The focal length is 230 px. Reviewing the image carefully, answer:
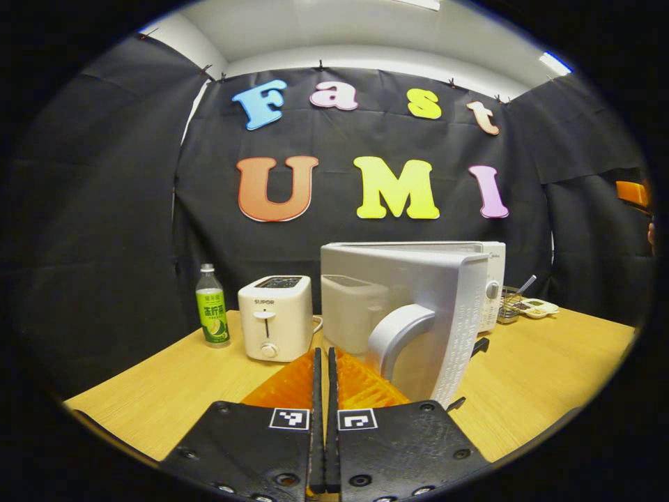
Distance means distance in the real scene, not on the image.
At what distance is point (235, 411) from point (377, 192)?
2.968 ft

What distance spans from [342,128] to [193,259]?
2.963 ft

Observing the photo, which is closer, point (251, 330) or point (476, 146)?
point (251, 330)

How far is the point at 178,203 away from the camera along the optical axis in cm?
76.3

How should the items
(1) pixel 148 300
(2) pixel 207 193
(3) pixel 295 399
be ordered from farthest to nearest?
(2) pixel 207 193 → (1) pixel 148 300 → (3) pixel 295 399

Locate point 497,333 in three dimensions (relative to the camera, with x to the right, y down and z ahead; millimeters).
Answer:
(439, 249, 443)

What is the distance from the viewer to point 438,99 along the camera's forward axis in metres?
0.874

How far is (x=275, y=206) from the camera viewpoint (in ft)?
2.731

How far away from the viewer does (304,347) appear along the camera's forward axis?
15.34 inches

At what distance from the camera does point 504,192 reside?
867 millimetres

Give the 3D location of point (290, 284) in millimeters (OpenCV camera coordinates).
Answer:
(-87, 77, 436)

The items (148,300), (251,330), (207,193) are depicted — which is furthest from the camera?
(207,193)

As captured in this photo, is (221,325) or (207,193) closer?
(221,325)

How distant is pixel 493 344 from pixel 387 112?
112.4 centimetres

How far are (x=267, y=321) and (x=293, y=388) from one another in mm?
295

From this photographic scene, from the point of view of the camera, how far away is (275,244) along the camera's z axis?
32.76 inches

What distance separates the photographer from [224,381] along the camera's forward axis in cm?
28.9

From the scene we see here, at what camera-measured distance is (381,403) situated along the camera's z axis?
0.078 meters

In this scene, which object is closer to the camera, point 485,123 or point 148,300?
point 148,300

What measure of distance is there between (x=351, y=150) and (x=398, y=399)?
0.959m

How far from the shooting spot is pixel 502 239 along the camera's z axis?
34.30 inches

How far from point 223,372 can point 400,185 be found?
0.932 m

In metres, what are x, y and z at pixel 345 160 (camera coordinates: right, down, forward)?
(0.046, -0.429, 0.857)
